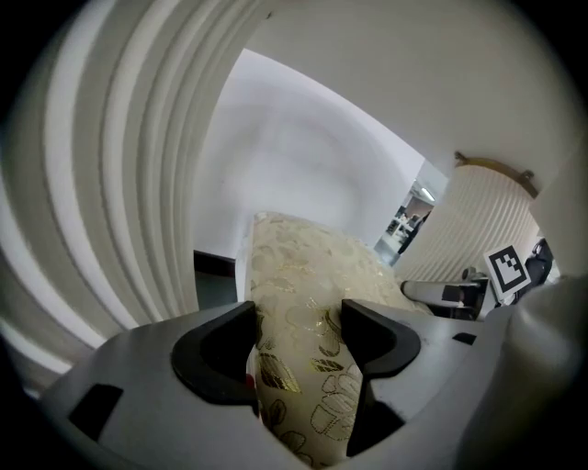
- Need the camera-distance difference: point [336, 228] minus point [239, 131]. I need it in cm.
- 22.8 cm
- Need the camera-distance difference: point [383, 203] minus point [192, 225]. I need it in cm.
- 11.7 cm
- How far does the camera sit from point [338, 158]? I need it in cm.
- 40.7 cm
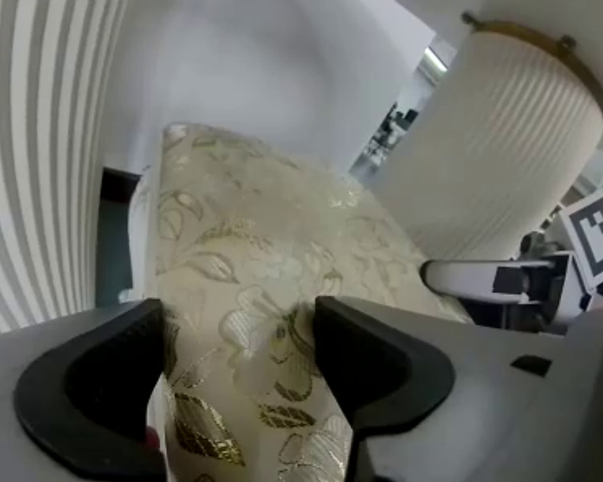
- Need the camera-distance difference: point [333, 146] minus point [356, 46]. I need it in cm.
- 20.4 cm
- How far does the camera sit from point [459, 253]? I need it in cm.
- 34.8 cm
